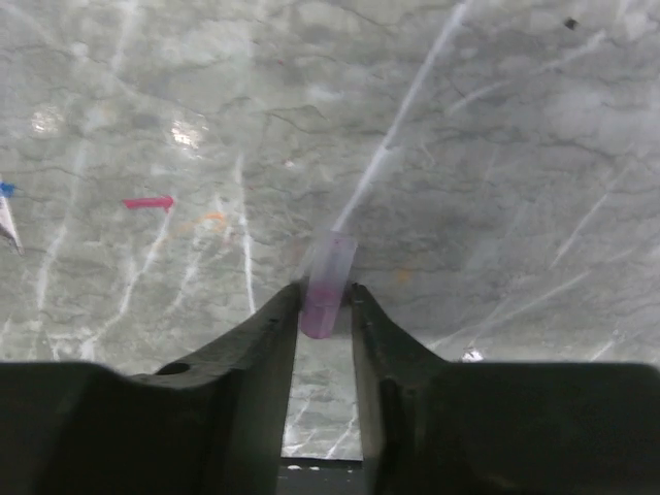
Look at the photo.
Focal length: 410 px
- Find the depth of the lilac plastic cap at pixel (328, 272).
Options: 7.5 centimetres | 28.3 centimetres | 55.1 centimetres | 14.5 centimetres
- 14.5 centimetres
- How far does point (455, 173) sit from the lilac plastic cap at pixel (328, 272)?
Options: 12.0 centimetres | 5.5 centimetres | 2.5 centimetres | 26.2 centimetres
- 5.5 centimetres
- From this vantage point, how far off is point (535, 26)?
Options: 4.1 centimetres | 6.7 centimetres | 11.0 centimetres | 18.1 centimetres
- 11.0 centimetres
